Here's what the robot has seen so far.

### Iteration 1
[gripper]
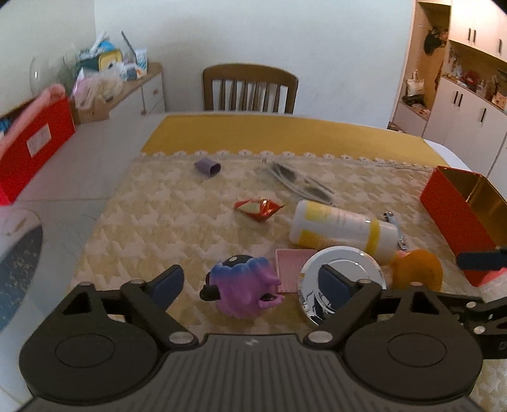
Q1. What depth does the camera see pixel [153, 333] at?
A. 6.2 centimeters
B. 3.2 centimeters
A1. A. 6.2 centimeters

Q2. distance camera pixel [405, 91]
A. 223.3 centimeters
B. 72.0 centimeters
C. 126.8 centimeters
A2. A. 223.3 centimeters

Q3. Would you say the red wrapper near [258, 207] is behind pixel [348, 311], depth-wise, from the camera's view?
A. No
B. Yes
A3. B. Yes


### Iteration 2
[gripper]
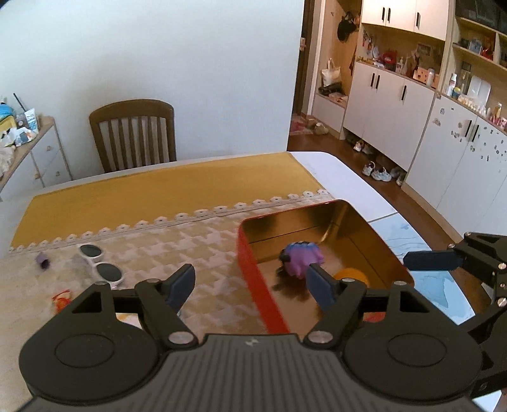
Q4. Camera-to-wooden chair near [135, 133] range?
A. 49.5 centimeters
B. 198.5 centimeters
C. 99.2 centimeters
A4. C. 99.2 centimeters

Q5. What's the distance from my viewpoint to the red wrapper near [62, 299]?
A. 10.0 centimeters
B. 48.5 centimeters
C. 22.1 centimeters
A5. C. 22.1 centimeters

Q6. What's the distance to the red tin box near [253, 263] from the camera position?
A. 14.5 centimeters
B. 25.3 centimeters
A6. B. 25.3 centimeters

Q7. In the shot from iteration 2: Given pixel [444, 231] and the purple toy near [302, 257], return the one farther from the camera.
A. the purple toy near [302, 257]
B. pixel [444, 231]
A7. B. pixel [444, 231]


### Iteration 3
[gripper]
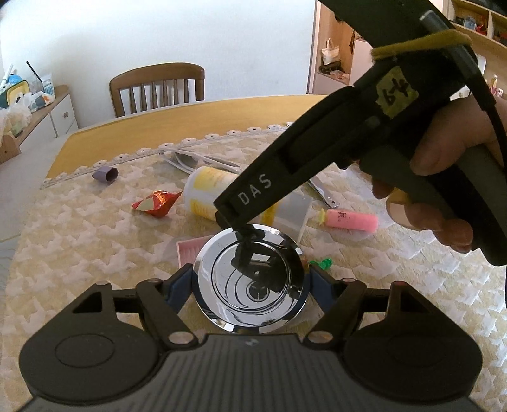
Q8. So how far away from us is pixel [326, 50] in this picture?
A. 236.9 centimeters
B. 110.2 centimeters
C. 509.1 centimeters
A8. A. 236.9 centimeters

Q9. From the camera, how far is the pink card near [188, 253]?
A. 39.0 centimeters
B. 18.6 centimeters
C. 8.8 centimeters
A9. B. 18.6 centimeters

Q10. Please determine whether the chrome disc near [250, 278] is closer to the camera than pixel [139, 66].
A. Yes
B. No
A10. A. Yes

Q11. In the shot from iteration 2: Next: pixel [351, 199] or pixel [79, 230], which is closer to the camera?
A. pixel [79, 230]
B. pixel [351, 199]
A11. A. pixel [79, 230]

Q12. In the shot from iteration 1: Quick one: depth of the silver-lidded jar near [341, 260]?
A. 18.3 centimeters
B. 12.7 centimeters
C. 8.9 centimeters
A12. A. 18.3 centimeters

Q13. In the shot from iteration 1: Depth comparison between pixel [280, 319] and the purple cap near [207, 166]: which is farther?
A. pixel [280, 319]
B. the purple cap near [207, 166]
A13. B. the purple cap near [207, 166]

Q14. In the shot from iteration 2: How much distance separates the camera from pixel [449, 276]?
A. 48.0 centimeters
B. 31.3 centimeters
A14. B. 31.3 centimeters

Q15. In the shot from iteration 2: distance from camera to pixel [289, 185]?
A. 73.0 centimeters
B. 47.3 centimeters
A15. B. 47.3 centimeters

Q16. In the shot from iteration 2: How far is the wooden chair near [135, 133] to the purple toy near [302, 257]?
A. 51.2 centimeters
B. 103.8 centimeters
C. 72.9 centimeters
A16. B. 103.8 centimeters

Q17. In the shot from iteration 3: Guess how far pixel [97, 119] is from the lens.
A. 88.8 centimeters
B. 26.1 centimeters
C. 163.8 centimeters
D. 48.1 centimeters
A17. A. 88.8 centimeters

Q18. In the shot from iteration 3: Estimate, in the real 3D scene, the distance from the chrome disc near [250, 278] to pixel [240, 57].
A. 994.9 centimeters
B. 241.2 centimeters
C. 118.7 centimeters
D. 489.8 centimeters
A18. C. 118.7 centimeters

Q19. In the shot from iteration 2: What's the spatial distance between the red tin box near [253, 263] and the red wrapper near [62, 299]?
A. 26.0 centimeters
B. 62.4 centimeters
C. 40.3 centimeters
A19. A. 26.0 centimeters

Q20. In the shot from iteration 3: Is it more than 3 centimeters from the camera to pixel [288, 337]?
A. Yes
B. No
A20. A. Yes

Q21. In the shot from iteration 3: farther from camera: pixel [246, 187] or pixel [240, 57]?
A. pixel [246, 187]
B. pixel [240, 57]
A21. B. pixel [240, 57]

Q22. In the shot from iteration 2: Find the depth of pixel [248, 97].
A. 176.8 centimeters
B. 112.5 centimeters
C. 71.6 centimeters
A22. B. 112.5 centimeters

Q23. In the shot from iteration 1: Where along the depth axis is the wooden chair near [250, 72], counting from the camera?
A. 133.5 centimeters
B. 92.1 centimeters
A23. B. 92.1 centimeters

